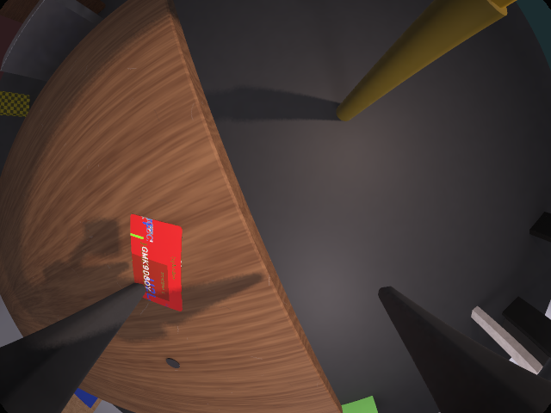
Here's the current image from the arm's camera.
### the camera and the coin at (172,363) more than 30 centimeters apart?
No

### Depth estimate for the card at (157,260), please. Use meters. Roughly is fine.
Its depth is about 0.16 meters.

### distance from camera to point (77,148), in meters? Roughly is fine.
0.14 meters, roughly.

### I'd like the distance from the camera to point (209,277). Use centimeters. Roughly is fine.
Looks like 16 centimeters.

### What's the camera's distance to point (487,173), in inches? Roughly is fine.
It's about 37 inches away.

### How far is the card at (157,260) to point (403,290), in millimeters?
Just about 1400 millimeters.

